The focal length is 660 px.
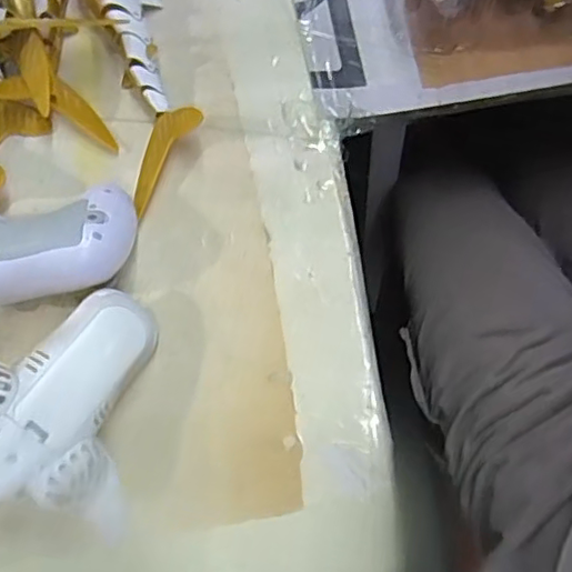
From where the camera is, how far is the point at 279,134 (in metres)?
0.443

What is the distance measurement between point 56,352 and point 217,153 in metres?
0.165

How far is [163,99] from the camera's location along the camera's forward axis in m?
0.444

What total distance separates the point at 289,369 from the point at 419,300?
25.7cm

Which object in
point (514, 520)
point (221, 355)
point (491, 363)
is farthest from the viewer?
point (491, 363)

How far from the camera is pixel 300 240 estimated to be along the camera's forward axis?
0.419 m

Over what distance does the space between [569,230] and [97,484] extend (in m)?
0.479

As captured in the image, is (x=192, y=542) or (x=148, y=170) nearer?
(x=192, y=542)

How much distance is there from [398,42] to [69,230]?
10.34 inches

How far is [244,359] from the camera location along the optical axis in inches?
15.81

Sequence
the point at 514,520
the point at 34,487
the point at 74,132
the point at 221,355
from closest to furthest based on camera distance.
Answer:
the point at 34,487
the point at 221,355
the point at 74,132
the point at 514,520

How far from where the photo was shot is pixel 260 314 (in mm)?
410

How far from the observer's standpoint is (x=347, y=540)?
36.2 centimetres

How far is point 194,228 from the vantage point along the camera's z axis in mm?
428

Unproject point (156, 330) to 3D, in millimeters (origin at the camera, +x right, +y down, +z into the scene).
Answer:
(-77, 26, 403)

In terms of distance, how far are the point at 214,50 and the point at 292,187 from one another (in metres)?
0.126

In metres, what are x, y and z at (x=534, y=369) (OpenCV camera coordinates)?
(0.205, 0.068, 0.547)

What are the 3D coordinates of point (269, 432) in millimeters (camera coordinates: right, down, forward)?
(-9, 82, 385)

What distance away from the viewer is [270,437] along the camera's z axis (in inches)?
15.11

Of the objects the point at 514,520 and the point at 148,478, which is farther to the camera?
the point at 514,520

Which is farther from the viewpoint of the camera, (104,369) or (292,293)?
(292,293)

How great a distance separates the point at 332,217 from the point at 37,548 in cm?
25.3

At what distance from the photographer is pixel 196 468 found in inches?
14.83
